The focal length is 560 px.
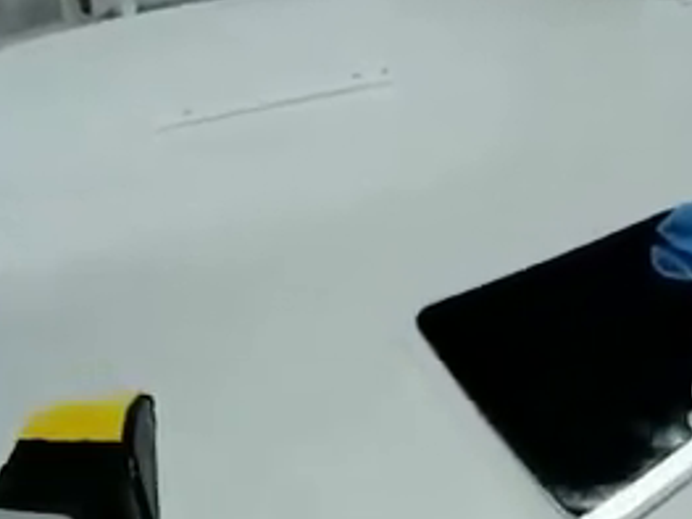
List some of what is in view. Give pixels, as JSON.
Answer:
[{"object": "mirror", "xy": [572, 349]}]

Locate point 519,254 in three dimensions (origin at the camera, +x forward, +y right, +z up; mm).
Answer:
(362, 116, 2)

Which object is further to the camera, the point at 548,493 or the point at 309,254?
the point at 309,254

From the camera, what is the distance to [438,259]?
0.369 metres

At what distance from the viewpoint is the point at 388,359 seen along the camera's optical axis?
0.306 meters

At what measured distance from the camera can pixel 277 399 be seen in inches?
11.51

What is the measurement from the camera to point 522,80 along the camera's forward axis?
0.609m

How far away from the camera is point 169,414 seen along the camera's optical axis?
0.949ft

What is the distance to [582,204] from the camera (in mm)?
398

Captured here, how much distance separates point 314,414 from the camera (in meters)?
0.283

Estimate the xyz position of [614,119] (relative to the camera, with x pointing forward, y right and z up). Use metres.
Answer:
(0.511, 0.273, 0.141)

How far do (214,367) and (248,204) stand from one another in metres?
0.171

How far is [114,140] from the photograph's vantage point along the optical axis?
0.579m

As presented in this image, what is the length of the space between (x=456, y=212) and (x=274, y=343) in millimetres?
173

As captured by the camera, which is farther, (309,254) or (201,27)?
(201,27)

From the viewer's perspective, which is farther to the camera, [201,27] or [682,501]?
[201,27]

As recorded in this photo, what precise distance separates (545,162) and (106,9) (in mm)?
1970

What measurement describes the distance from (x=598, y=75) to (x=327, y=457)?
0.573 meters
